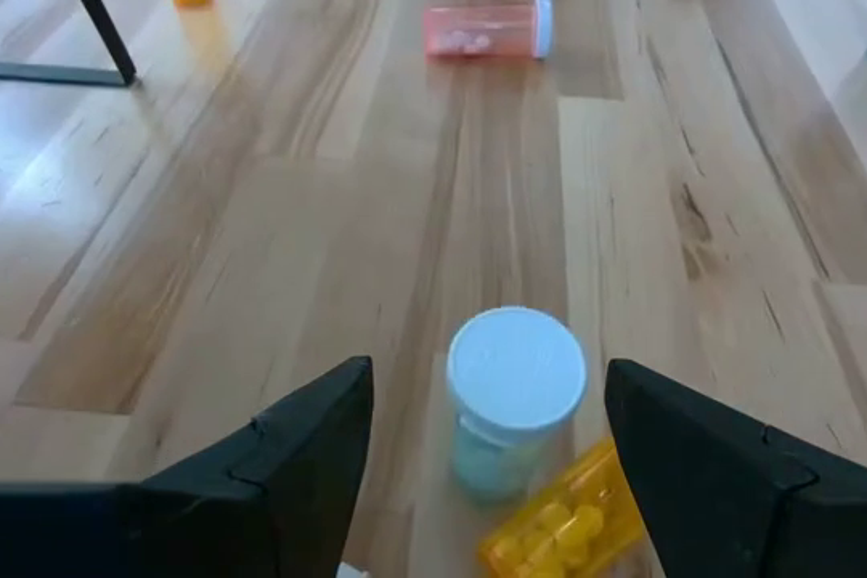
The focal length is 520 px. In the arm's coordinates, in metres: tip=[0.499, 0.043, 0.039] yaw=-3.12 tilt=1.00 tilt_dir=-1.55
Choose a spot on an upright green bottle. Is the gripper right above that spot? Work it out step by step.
Upright green bottle: at (512, 403)
Going straight down, the gripper lands at: (500, 383)
Error right in the image ≈ 0.001 m
Error up in the image ≈ -0.010 m
Image right, in the arm's axes = (cos(yaw), sin(yaw)) = (cos(-3.12), sin(-3.12)) = (-1.000, -0.022)
Image up, in the arm's axes = (-sin(yaw), cos(yaw)) = (0.022, -1.000)
Move = error right × image right + error up × image up = 0.001 × (-1.000, -0.022) + (-0.010) × (0.022, -1.000) = (-0.001, 0.010) m
New position = tip + move = (0.499, 0.043) + (-0.001, 0.010) = (0.498, 0.053) m
Distance to move = √((-0.001)² + 0.010²) = 0.010 m
Lined up (within 0.02 m)? 0.010 < 0.02, so yes
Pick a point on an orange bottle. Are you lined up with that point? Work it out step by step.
Orange bottle: at (565, 517)
Going straight down, the gripper lands at: (500, 383)
Error right in the image ≈ 0.018 m
Error up in the image ≈ -0.017 m
Image right, in the arm's axes = (cos(yaw), sin(yaw)) = (cos(-3.12), sin(-3.12)) = (-1.000, -0.022)
Image up, in the arm's axes = (-sin(yaw), cos(yaw)) = (0.022, -1.000)
Move = error right × image right + error up × image up = 0.018 × (-1.000, -0.022) + (-0.017) × (0.022, -1.000) = (-0.018, 0.017) m
New position = tip + move = (0.499, 0.043) + (-0.018, 0.017) = (0.481, 0.060) m
Distance to move = √((-0.018)² + 0.017²) = 0.025 m
Lined up (within 0.02 m)? 0.025 ≥ 0.02, so no
